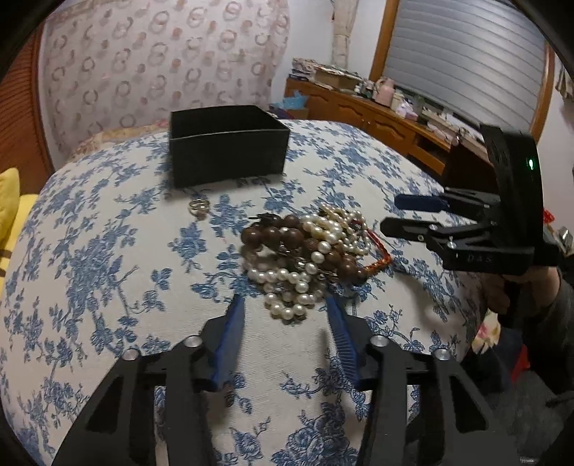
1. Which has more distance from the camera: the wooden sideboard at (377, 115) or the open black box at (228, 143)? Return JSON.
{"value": "wooden sideboard"}
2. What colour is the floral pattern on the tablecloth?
The floral pattern is blue.
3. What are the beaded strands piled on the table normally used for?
Wearing as jewellery
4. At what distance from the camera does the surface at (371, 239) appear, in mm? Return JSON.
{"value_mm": 200}
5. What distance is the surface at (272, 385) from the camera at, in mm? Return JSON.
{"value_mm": 105}
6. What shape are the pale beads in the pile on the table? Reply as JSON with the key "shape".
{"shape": "round"}
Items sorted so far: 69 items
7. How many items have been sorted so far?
69 items
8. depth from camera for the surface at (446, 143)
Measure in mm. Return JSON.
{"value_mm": 987}
